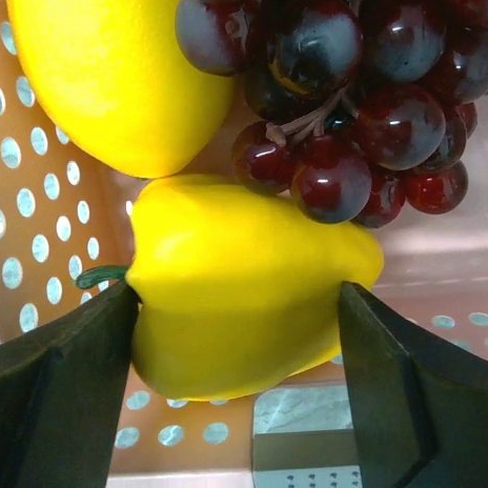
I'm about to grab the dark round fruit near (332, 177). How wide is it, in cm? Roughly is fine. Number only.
2

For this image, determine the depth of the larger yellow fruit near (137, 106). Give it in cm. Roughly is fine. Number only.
12

